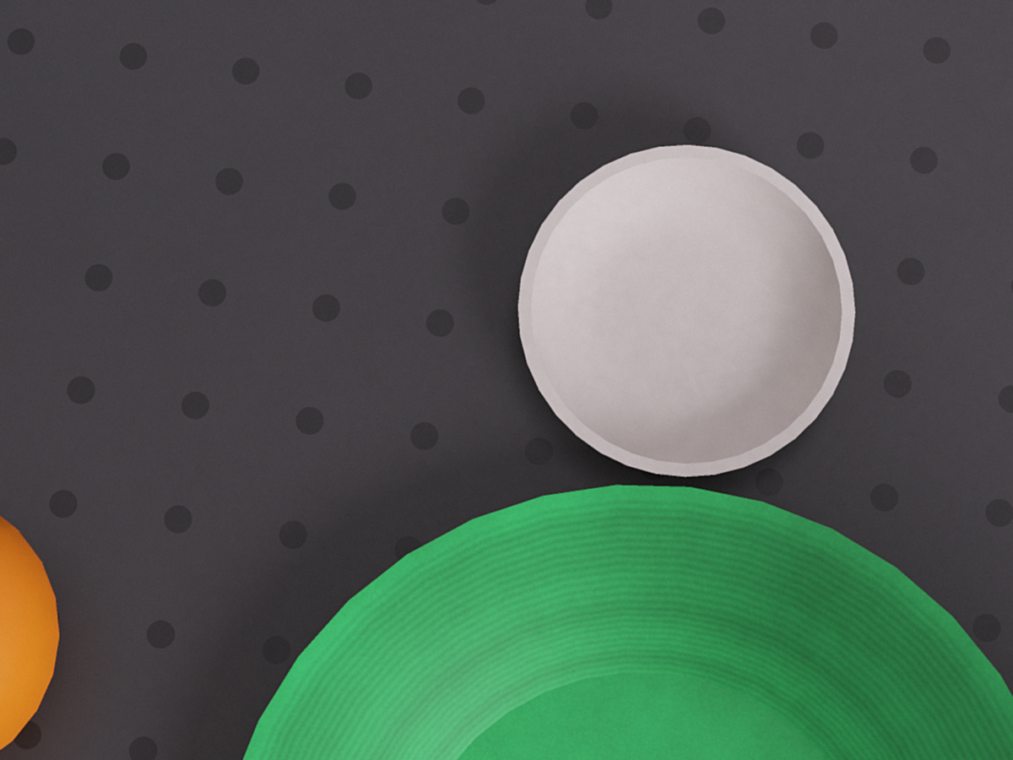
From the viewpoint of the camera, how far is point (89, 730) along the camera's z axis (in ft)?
2.635

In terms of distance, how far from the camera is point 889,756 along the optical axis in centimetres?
79.3

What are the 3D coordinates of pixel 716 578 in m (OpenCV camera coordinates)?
(0.049, 0.046, 0.796)

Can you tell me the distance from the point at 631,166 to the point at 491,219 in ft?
0.126

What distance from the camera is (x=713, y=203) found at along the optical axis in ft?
2.678

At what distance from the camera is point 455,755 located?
2.617ft

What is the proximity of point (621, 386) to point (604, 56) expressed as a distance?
82 mm

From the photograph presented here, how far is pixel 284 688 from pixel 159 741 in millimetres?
37

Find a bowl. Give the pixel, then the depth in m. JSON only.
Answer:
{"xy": [686, 311], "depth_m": 0.815}

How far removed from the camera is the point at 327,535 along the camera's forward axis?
810 mm

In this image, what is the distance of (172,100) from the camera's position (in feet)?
2.715

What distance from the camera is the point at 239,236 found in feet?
2.697

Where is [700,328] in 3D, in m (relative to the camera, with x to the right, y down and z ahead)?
(0.046, -0.012, 0.814)

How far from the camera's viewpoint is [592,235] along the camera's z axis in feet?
2.672

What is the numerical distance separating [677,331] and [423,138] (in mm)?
78
